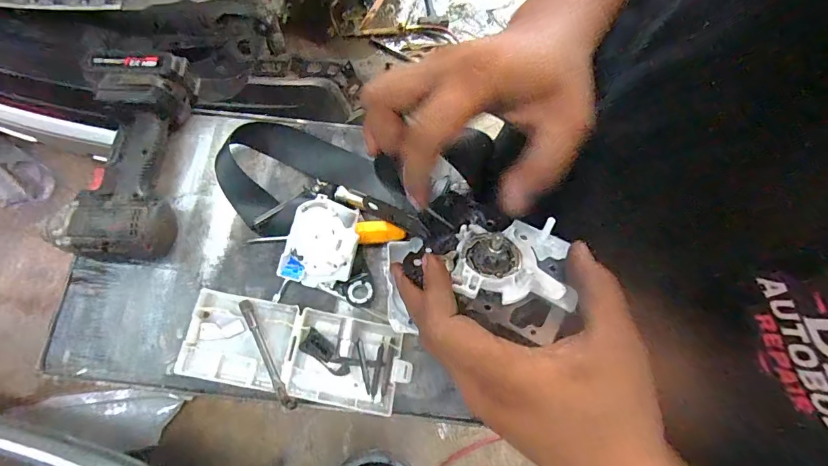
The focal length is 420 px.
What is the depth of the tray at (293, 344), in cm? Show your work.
Endpoints: (186, 330), (411, 379)
Real span ≈ 24.2 cm
Span in pixels = √((411 - 186)² + (379 - 330)²) = 230 px
Distance = focal length × real span / span in pixels = 420 × 24.2 / 230 = 44.2 cm
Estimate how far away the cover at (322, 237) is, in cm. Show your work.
Endpoints: (336, 202), (308, 287)
Real span ≈ 9.7 cm
Span in pixels = √((336 - 308)² + (287 - 202)²) = 89 px
Distance = focal length × real span / span in pixels = 420 × 9.7 / 89 = 45.8 cm
